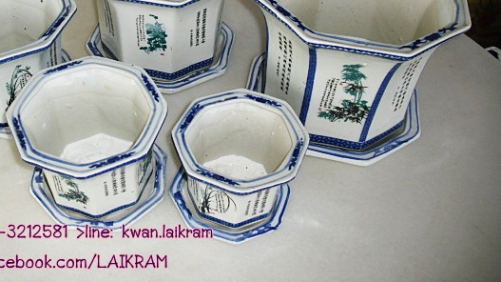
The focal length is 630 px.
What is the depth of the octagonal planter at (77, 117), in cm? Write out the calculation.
Endpoints: (86, 57), (86, 220)
Physical span ≈ 21.6 cm
Apparent span = 220 - 57 = 163 px
Depth = focal length * physical span / apparent span = 630 * 21.6 / 163 = 83.5 cm
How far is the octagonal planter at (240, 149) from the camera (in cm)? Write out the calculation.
Endpoints: (239, 88), (239, 235)
Physical span ≈ 19.9 cm
Apparent span = 235 - 88 = 147 px
Depth = focal length * physical span / apparent span = 630 * 19.9 / 147 = 85.3 cm
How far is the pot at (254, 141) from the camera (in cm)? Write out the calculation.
Endpoints: (240, 88), (240, 228)
Physical span ≈ 18.9 cm
Apparent span = 228 - 88 = 140 px
Depth = focal length * physical span / apparent span = 630 * 18.9 / 140 = 85.0 cm
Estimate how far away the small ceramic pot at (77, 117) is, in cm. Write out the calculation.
Endpoints: (86, 57), (86, 220)
Physical span ≈ 21.6 cm
Apparent span = 220 - 57 = 163 px
Depth = focal length * physical span / apparent span = 630 * 21.6 / 163 = 83.5 cm
